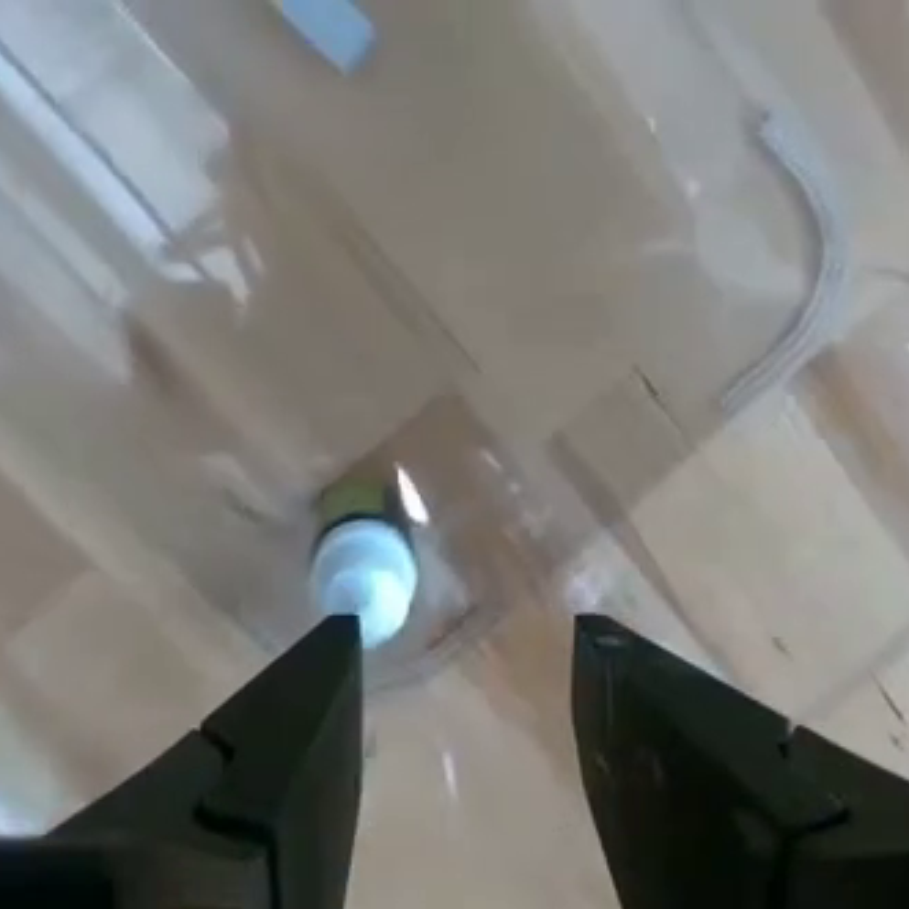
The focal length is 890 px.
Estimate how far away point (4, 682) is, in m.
0.19
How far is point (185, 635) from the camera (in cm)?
19.2
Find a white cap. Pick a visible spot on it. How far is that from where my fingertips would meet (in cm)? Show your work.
Where the fingertips would meet: at (477, 649), depth ≈ 10.9 cm
White cap: at (366, 567), depth ≈ 14.6 cm
Ahead = object depth - fingertip depth = 14.6 - 10.9 = 3.7 cm
Right of the fingertips ≈ -1.4 cm
Down from the fingertips ≈ -0.7 cm
Distance = √(ahead² + right² + down²) = √(3.7² + (-1.4)² + (-0.7)²) = 4.0 cm
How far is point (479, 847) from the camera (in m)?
0.21
